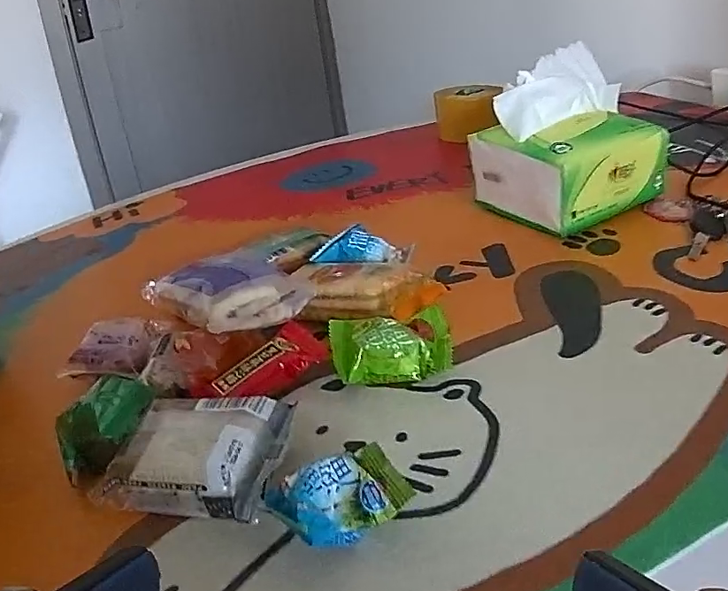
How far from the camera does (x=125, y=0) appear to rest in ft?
5.837

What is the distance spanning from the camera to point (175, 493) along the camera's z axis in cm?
25.4

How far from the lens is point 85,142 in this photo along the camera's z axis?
1.890 m

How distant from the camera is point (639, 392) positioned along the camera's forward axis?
294 mm

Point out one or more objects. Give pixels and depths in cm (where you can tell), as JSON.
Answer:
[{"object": "green tissue box", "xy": [573, 165], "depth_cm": 42.3}, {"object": "red pack", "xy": [268, 364], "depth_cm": 32.1}, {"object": "blue-green candy pack", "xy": [339, 493], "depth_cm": 23.1}, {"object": "light green pack", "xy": [387, 347], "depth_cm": 31.5}, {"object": "clear-wrapped white biscuit pack", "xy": [202, 462]}, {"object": "tape roll", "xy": [463, 108], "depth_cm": 67.1}]

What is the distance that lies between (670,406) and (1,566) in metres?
0.316

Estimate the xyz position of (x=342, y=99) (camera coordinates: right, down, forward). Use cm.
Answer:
(-7.0, -65.9, 215.3)

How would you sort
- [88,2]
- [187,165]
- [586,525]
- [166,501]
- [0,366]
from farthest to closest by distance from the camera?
[187,165] → [88,2] → [0,366] → [166,501] → [586,525]

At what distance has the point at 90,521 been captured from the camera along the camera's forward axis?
0.266 m

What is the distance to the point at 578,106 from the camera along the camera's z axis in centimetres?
47.6

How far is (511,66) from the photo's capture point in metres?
1.238

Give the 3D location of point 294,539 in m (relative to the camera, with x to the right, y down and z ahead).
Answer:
(-0.027, 0.094, 0.245)

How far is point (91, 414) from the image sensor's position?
274 mm

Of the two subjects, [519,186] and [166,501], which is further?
[519,186]

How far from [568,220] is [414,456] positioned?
0.765ft

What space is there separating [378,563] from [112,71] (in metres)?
1.964

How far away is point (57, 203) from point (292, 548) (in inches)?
77.19

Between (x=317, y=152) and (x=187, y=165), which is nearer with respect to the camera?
(x=317, y=152)
